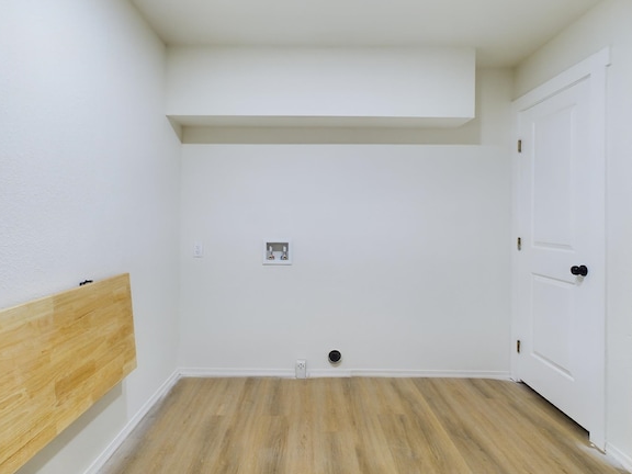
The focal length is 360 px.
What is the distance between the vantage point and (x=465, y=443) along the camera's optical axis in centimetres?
209

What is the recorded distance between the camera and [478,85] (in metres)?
3.00

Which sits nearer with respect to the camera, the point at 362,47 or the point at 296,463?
the point at 296,463

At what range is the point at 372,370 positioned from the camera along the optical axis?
300 cm

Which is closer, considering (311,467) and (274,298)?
(311,467)

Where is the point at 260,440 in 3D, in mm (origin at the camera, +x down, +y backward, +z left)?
(1169, -2086, 319)

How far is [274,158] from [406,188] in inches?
43.4

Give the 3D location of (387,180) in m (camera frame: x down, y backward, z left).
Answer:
(-0.46, -2.99, -0.59)

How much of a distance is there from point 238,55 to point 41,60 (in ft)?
4.78

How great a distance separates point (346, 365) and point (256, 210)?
1478mm

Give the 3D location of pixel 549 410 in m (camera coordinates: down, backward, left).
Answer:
(1.17, -2.49, -1.56)

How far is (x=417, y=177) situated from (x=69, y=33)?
2.42 metres

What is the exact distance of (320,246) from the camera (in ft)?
9.86

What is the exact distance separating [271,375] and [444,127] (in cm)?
245

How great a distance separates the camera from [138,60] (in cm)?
218

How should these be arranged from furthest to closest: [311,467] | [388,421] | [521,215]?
[521,215] > [388,421] > [311,467]

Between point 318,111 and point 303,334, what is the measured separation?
1751 millimetres

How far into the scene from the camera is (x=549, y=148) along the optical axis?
2.55m

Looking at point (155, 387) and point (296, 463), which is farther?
point (155, 387)

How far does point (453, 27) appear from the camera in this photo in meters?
2.38

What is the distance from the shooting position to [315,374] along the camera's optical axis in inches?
117

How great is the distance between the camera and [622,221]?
194cm

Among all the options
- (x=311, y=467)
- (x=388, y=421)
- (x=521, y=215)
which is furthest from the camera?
(x=521, y=215)
